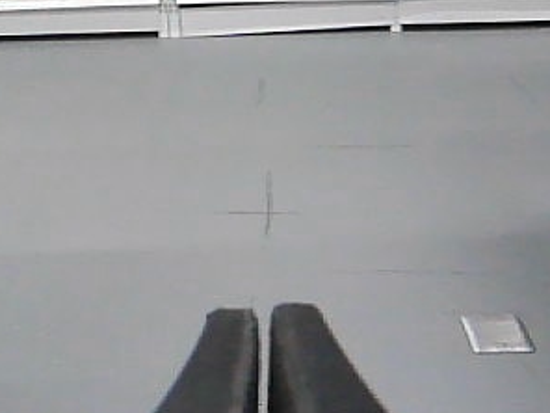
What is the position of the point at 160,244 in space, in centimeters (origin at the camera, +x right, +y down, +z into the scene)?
(-26.1, 8.7, 209.3)

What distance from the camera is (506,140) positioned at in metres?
2.582

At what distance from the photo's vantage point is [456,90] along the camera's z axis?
2965mm

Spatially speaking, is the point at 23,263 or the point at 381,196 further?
the point at 381,196

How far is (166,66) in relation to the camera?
10.773 feet

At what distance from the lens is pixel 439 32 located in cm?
356.9

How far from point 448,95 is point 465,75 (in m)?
0.220

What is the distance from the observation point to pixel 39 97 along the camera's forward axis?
301.6 centimetres

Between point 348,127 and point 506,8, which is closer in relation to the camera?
point 348,127

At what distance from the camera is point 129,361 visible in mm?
1695

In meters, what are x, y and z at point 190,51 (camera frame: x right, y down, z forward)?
(-0.321, -0.587, 3.433)

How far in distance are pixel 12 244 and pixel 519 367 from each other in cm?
114.3

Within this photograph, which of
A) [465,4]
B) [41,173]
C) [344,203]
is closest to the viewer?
[344,203]

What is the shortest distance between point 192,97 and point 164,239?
3.175ft

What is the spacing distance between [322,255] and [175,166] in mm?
628

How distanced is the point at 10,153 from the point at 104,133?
0.284 m

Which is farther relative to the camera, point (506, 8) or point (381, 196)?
point (506, 8)

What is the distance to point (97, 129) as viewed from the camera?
2.747 meters

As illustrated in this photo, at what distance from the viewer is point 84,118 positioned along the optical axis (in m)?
2.830

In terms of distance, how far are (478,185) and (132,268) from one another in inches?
35.71

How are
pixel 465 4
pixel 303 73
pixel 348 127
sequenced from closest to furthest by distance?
pixel 348 127 < pixel 303 73 < pixel 465 4

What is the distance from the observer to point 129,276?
197.0 centimetres

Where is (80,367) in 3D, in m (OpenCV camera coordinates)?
(-0.353, 0.291, 1.686)
